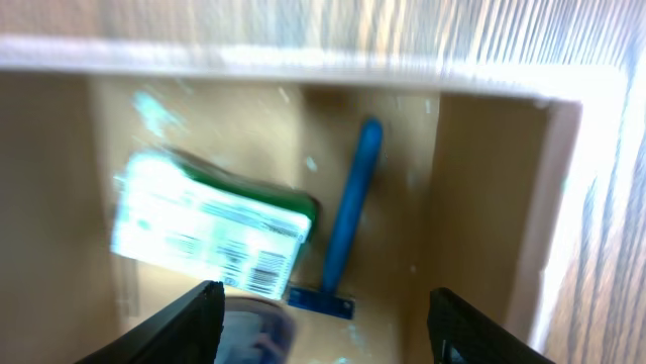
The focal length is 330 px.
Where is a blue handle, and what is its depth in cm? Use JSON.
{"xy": [366, 155], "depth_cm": 17.0}
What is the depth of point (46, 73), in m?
0.14
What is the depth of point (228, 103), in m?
0.17
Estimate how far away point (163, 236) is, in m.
0.16
